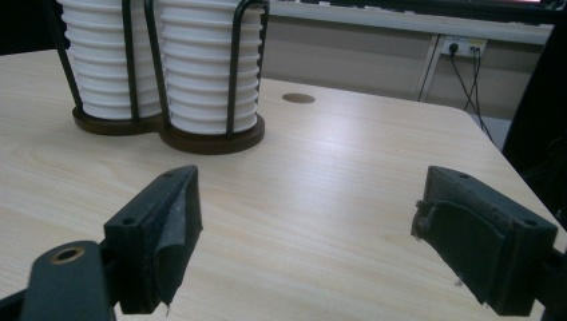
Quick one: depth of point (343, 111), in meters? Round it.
0.39 m
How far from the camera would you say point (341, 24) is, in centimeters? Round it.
149 cm
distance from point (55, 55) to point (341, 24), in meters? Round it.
1.29 m
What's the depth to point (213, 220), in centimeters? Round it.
19 cm
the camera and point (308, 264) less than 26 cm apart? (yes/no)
yes
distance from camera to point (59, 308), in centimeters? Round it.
5 cm
